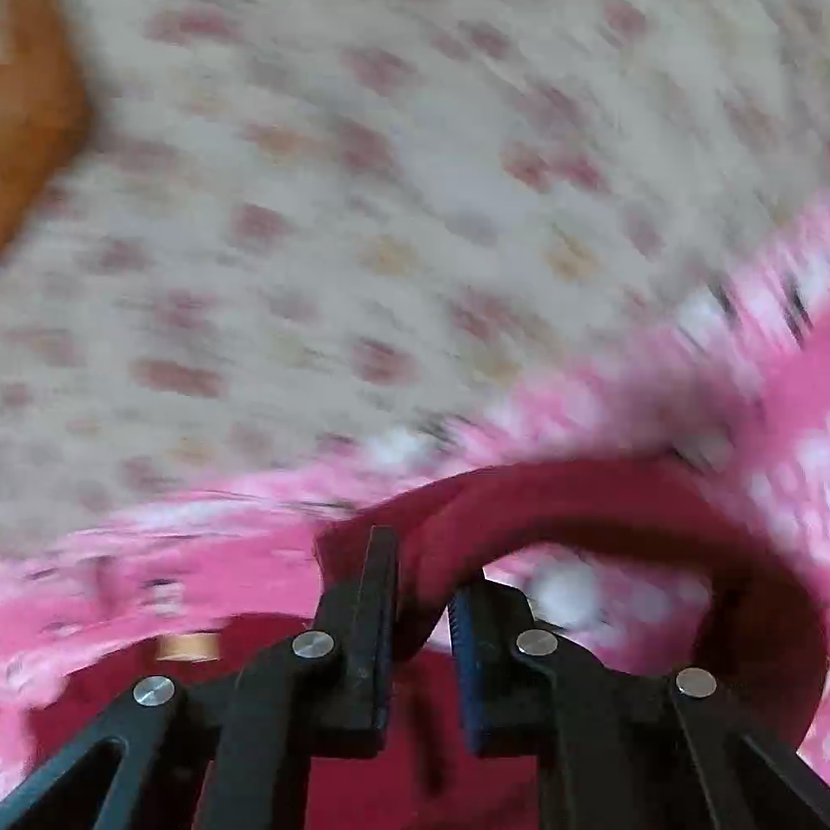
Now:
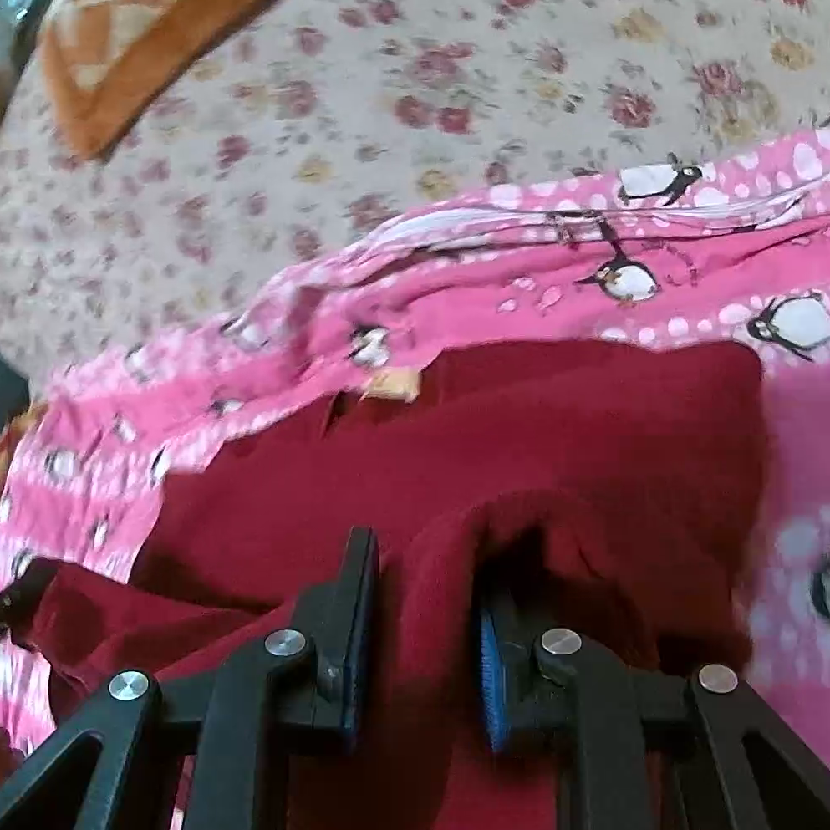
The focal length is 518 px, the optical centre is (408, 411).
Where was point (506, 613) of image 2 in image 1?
on the gripper
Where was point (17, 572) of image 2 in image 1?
out of view
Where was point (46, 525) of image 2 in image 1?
out of view
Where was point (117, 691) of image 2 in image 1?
on the gripper
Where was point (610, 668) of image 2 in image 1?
on the gripper
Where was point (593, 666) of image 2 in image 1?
on the gripper
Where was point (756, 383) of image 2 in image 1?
hidden
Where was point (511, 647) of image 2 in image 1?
on the gripper
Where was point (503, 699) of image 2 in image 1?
on the gripper
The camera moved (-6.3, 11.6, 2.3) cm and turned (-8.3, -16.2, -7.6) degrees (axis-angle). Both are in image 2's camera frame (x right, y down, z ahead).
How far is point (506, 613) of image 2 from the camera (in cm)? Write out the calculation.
Same point in image 1: it moves with the camera, so can't triangulate
Depth by eye ≈ 8.4 cm
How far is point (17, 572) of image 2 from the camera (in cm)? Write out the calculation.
Same point in image 1: out of view, so can't triangulate
Depth by eye ≈ 46.9 cm
